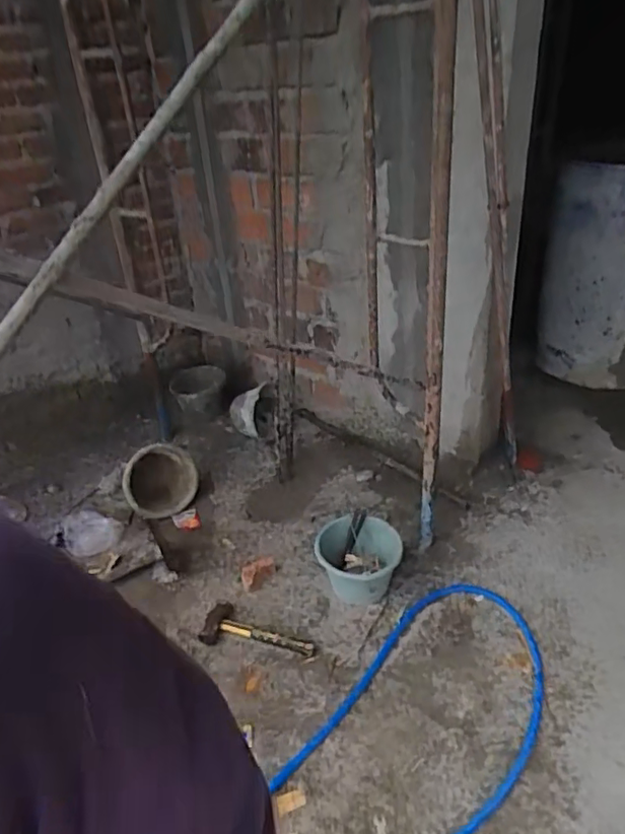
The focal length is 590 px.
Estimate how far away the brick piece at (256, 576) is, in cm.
173.9
